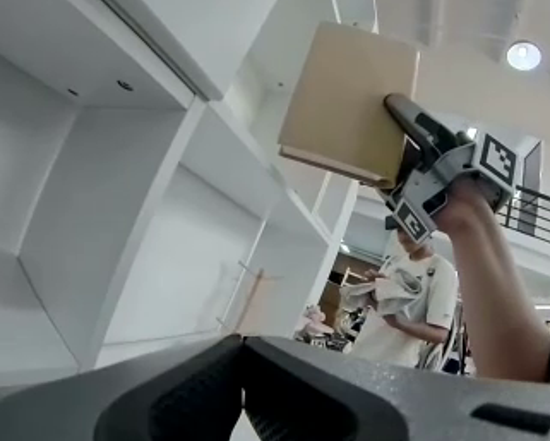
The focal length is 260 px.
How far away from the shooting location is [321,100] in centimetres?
32.6

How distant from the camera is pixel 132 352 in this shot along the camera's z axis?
0.50 m

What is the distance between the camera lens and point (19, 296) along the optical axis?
182 mm

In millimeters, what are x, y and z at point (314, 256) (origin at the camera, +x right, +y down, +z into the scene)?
(126, 114, 822)

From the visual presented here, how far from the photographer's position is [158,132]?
0.19 m

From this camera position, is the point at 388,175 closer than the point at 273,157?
Yes

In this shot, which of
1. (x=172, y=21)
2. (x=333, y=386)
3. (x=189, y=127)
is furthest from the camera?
(x=189, y=127)

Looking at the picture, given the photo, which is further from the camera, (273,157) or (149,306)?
(273,157)

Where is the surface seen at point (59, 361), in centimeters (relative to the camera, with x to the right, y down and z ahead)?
(-16.6, 11.5, 14.7)

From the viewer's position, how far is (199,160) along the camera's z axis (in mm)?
409

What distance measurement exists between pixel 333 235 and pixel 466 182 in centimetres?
55.7

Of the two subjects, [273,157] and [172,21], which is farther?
[273,157]

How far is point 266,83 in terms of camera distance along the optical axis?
643mm

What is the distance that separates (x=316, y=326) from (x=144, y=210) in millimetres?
1575

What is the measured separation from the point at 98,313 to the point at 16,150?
251 mm

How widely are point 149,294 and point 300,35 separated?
0.64 metres

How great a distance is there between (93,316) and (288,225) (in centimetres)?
61.6

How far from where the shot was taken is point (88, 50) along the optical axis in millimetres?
131

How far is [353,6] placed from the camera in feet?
2.01

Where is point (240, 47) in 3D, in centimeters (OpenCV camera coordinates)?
(-2.5, -14.5, 19.0)

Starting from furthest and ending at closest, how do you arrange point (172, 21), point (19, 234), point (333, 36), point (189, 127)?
point (333, 36) > point (19, 234) > point (189, 127) > point (172, 21)

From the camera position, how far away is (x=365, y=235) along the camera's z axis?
5396 millimetres

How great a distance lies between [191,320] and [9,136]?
635mm
